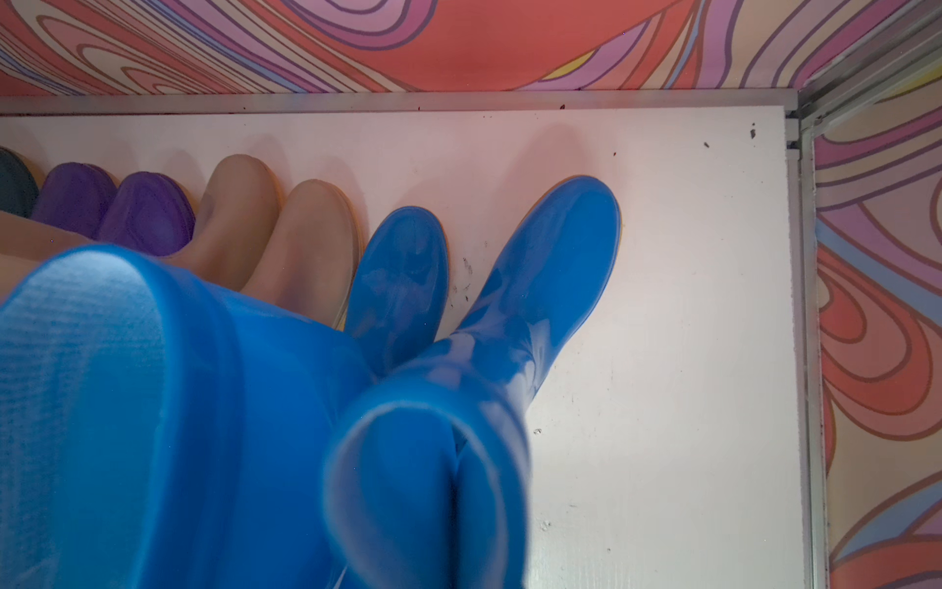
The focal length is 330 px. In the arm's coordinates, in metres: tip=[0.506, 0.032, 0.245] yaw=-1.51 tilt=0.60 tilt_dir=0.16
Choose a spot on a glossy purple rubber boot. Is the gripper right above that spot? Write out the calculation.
Glossy purple rubber boot: pixel (148, 222)
Spot straight below the gripper: (472, 383)
Gap right in the image ≈ -0.316 m
Gap up in the image ≈ 0.145 m
Image right, in the arm's axes = (cos(yaw), sin(yaw)) = (cos(-1.51), sin(-1.51)) = (0.061, -0.998)
Image up, in the arm's axes = (-sin(yaw), cos(yaw)) = (0.998, 0.061)
Move = gap right × image right + gap up × image up = -0.316 × (0.061, -0.998) + 0.145 × (0.998, 0.061) = (0.125, 0.324) m
Goal = tip + move = (0.506, 0.032) + (0.125, 0.324) = (0.631, 0.356) m
Distance to move = √(0.125² + 0.324²) = 0.347 m
Lined up (within 0.02 m)? 0.347 ≥ 0.02, so no
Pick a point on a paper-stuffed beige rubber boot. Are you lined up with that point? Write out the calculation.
Paper-stuffed beige rubber boot: pixel (302, 279)
Spot straight below the gripper: (472, 383)
Gap right in the image ≈ -0.150 m
Gap up in the image ≈ 0.089 m
Image right, in the arm's axes = (cos(yaw), sin(yaw)) = (cos(-1.51), sin(-1.51)) = (0.061, -0.998)
Image up, in the arm's axes = (-sin(yaw), cos(yaw)) = (0.998, 0.061)
Move = gap right × image right + gap up × image up = -0.150 × (0.061, -0.998) + 0.089 × (0.998, 0.061) = (0.080, 0.155) m
Goal = tip + move = (0.506, 0.032) + (0.080, 0.155) = (0.586, 0.187) m
Distance to move = √(0.080² + 0.155²) = 0.174 m
Lined up (within 0.02 m)? 0.174 ≥ 0.02, so no
